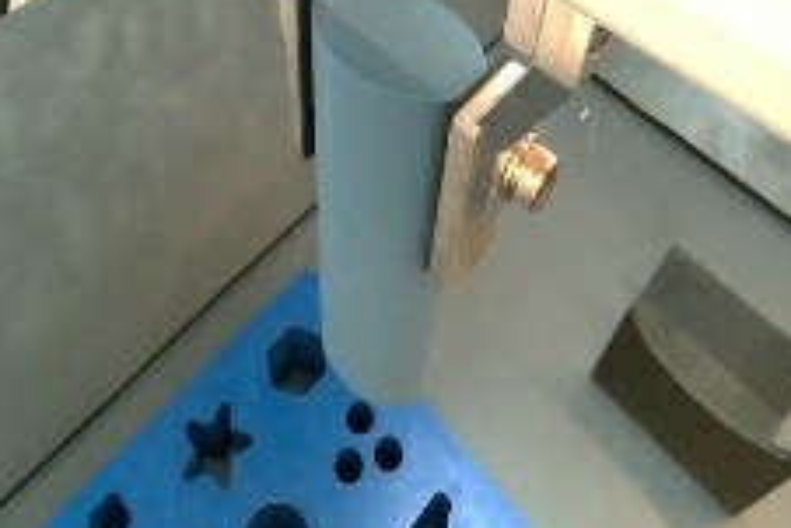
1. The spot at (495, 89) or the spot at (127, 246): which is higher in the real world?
the spot at (495, 89)
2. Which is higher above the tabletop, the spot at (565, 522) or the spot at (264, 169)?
the spot at (264, 169)
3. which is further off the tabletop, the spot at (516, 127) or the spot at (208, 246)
the spot at (516, 127)
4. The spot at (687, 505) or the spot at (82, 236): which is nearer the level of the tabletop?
the spot at (687, 505)
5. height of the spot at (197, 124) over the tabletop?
8.1 centimeters
